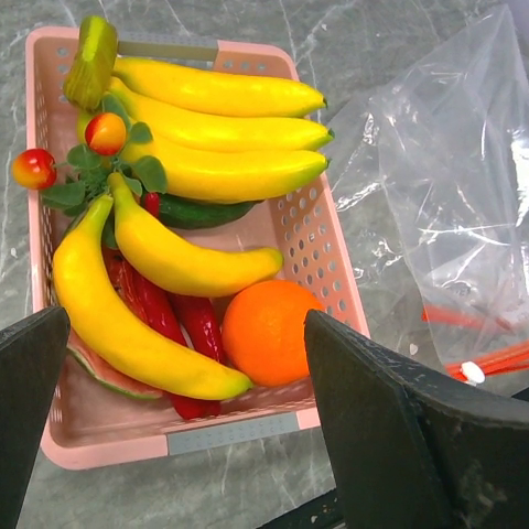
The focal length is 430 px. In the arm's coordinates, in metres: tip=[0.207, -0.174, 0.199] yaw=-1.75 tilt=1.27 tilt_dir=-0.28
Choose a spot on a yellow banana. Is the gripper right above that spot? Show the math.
Yellow banana: pixel (132, 347)
Spot straight below the gripper: (147, 372)
Error right in the image ~ -0.011 m
Error up in the image ~ 0.013 m
Image right, in the arm's axes = (cos(yaw), sin(yaw)) = (cos(-1.75), sin(-1.75)) = (-0.178, -0.984)
Image up, in the arm's axes = (-sin(yaw), cos(yaw)) = (0.984, -0.178)
Move = error right * image right + error up * image up = -0.011 * (-0.178, -0.984) + 0.013 * (0.984, -0.178) = (0.015, 0.009) m
Goal = tip + move = (0.207, -0.174) + (0.015, 0.009) = (0.222, -0.165) m
Distance to move = sqrt(0.015**2 + 0.009**2) = 0.017 m
Lined up (within 0.02 m)? 0.017 < 0.02, so yes
